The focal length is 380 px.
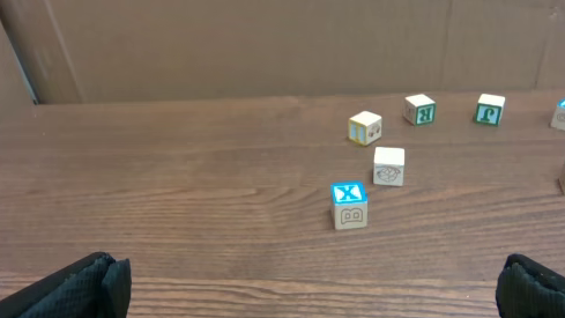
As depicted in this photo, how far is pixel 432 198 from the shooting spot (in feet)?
1.227

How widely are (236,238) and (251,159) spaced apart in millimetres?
139

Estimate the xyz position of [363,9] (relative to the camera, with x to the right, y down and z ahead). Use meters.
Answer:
(0.123, -0.226, 0.554)

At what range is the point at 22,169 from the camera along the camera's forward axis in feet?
1.648

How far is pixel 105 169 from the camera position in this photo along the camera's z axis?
0.482 metres

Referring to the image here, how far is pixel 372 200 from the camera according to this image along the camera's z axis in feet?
1.246

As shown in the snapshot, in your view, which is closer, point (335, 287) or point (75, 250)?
point (335, 287)

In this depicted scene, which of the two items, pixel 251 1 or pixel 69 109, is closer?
pixel 251 1

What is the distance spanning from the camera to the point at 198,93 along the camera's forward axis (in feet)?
2.249

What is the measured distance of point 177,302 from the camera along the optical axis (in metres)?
0.300

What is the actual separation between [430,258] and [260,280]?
0.141 m

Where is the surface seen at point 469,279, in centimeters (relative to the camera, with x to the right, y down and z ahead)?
(14.6, 9.4, 28.9)

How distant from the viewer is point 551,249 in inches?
11.97

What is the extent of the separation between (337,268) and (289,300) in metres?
0.049

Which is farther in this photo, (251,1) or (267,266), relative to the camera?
(251,1)

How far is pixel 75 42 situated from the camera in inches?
26.75

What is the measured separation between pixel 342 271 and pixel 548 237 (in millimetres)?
182

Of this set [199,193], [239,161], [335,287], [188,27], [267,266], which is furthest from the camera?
[188,27]

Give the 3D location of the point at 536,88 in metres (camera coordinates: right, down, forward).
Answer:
(0.404, -0.112, 0.570)

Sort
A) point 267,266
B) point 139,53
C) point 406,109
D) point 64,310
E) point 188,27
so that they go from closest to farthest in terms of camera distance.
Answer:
1. point 64,310
2. point 267,266
3. point 406,109
4. point 188,27
5. point 139,53

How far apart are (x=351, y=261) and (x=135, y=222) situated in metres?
0.219

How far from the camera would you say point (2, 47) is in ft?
2.247

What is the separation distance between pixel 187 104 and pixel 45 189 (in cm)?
25.1
